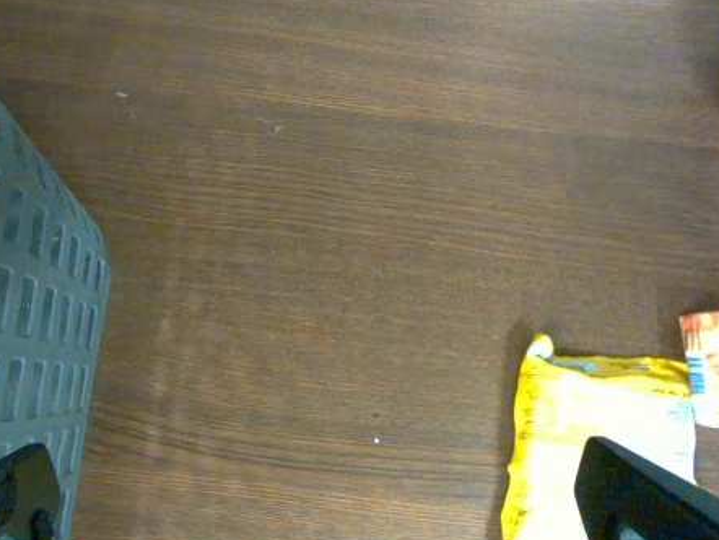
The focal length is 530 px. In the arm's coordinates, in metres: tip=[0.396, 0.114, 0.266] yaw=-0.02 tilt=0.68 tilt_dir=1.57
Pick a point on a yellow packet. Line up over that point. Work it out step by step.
Yellow packet: pixel (588, 396)
Spot straight below the gripper: (323, 423)
Offset right in the image: about 0.174 m
Offset up in the image: about 0.018 m
Image right, in the arm's axes = (cos(yaw), sin(yaw)) = (cos(-0.02), sin(-0.02)) = (1.000, -0.020)
Image up, in the arm's axes = (-sin(yaw), cos(yaw)) = (0.020, 1.000)
Move = offset right * image right + offset up * image up = 0.174 * (1.000, -0.020) + 0.018 * (0.020, 1.000) = (0.174, 0.015) m
New position = tip + move = (0.396, 0.114) + (0.174, 0.015) = (0.570, 0.129) m
Distance to move = sqrt(0.174^2 + 0.015^2) = 0.175 m
Lined up to begin with (within 0.02 m)? 0.175 >= 0.02, so no
